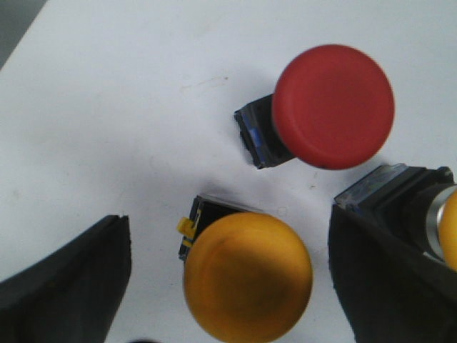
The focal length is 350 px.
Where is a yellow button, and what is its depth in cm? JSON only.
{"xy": [248, 271], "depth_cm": 10.2}
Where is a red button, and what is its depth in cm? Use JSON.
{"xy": [333, 96], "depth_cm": 10.8}
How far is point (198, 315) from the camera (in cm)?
10.1
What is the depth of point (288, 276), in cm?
10.3
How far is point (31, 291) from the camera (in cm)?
6.9
